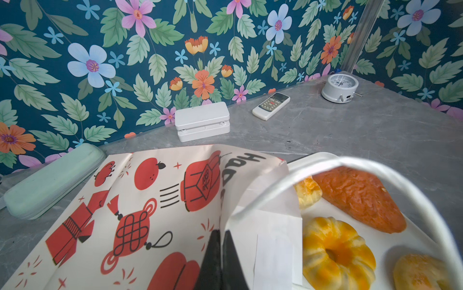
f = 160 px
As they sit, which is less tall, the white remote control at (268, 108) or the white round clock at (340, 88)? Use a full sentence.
Of the white remote control at (268, 108) and the white round clock at (340, 88), the white remote control is less tall.
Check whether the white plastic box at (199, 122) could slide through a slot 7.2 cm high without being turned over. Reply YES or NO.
YES
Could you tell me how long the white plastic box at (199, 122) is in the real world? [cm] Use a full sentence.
The estimate for the length of the white plastic box at (199, 122) is 13.5 cm.
